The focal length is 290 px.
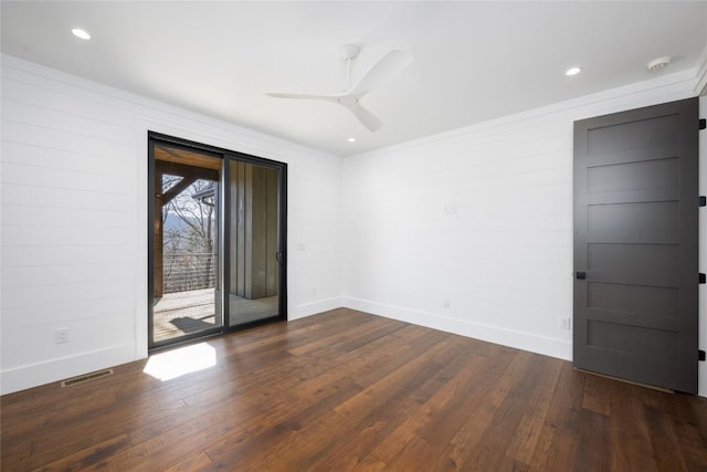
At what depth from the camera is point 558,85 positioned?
2.84m

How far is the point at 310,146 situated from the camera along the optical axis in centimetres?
479

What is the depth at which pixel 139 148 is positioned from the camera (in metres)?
3.11

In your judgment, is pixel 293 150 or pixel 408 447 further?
pixel 293 150

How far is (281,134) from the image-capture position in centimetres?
422

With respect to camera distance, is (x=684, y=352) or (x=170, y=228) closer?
(x=684, y=352)

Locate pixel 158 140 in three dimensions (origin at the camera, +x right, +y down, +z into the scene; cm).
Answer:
(-222, -108, 334)

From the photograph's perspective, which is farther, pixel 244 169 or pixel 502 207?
pixel 244 169

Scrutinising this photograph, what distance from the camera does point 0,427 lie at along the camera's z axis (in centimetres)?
202

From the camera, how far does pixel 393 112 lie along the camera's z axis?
136 inches

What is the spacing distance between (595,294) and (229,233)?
4.22 meters

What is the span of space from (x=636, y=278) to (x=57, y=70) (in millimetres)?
5576

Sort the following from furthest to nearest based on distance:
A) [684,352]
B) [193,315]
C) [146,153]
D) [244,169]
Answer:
[244,169], [193,315], [146,153], [684,352]

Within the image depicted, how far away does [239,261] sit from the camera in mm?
5090

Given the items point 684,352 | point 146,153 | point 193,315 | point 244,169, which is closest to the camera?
point 684,352

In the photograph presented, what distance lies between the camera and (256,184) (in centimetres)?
502

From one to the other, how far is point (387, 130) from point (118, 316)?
3812 mm

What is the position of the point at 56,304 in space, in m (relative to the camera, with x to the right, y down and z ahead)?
(-2.68, 0.62, 2.65)

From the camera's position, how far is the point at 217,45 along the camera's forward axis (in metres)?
2.27

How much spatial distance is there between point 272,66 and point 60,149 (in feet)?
6.82

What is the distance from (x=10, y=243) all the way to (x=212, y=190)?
1936 millimetres

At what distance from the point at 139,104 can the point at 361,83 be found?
260cm

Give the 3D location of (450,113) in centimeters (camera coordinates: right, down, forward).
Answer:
(115, -146, 348)
